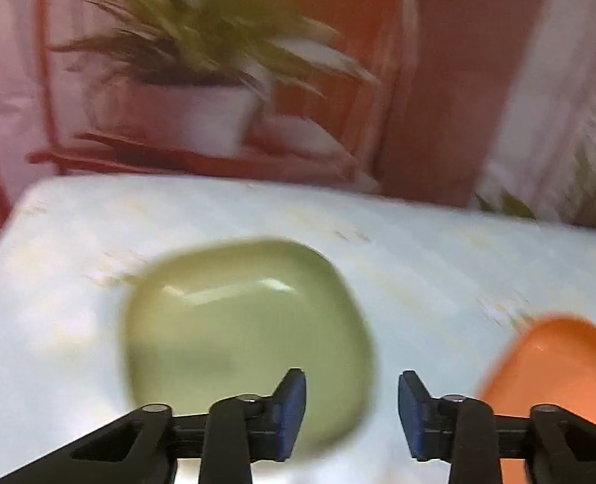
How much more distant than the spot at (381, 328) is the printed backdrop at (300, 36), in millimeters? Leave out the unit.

90

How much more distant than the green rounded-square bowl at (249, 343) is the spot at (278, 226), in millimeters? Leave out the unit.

90

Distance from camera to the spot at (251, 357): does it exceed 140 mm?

yes

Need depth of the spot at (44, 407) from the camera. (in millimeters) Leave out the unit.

227

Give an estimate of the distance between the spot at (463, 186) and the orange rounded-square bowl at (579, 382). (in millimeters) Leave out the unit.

286

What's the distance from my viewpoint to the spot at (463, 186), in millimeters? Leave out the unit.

468

